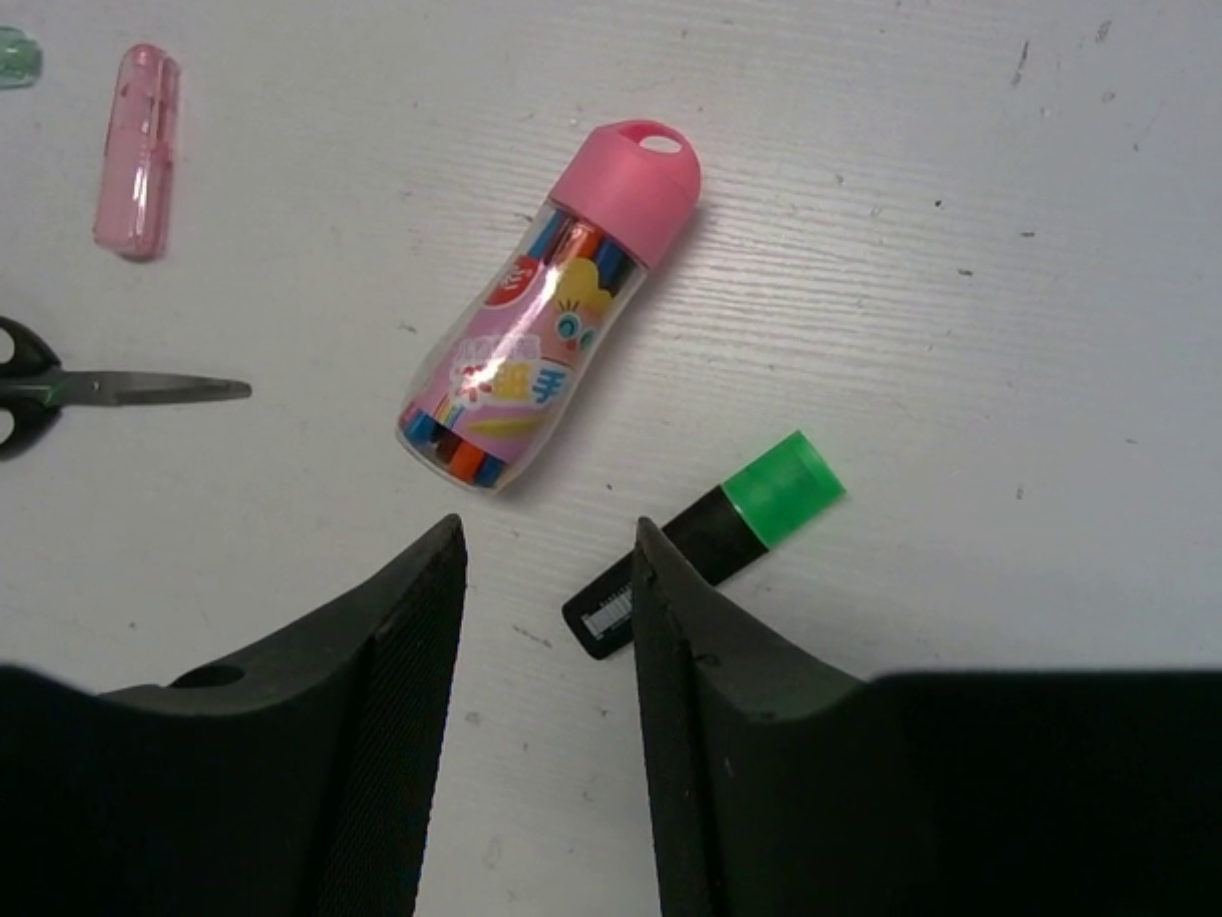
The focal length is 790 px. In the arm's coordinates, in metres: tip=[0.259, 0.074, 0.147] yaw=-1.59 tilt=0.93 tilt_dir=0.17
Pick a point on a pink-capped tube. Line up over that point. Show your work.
Pink-capped tube: at (540, 348)
Where the gripper would land: (654, 501)
Error right in the picture ≈ -0.031 m
Error up in the picture ≈ 0.049 m
Picture right, in the arm's axes = (cos(yaw), sin(yaw)) = (cos(-1.59), sin(-1.59)) = (-0.019, -1.000)
Picture up, in the arm's axes = (-sin(yaw), cos(yaw)) = (1.000, -0.019)
Move = error right · picture right + error up · picture up = -0.031 · (-0.019, -1.000) + 0.049 · (1.000, -0.019) = (0.050, 0.030) m
Goal = tip + move = (0.259, 0.074) + (0.050, 0.030) = (0.309, 0.104) m
Distance to move = √(0.050² + 0.030²) = 0.058 m
Lined up already (within 0.02 m)? 0.058 ≥ 0.02, so no
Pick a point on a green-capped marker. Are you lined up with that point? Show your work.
Green-capped marker: at (729, 526)
Where the gripper would land: (654, 501)
Error right in the picture ≈ 0.027 m
Error up in the picture ≈ -0.007 m
Picture right, in the arm's axes = (cos(yaw), sin(yaw)) = (cos(-1.59), sin(-1.59)) = (-0.019, -1.000)
Picture up, in the arm's axes = (-sin(yaw), cos(yaw)) = (1.000, -0.019)
Move = error right · picture right + error up · picture up = 0.027 · (-0.019, -1.000) + (-0.007) · (1.000, -0.019) = (-0.008, -0.027) m
Goal = tip + move = (0.259, 0.074) + (-0.008, -0.027) = (0.251, 0.047) m
Distance to move = √((-0.008)² + (-0.027)²) = 0.028 m
Lined up (within 0.02 m)? 0.028 ≥ 0.02, so no
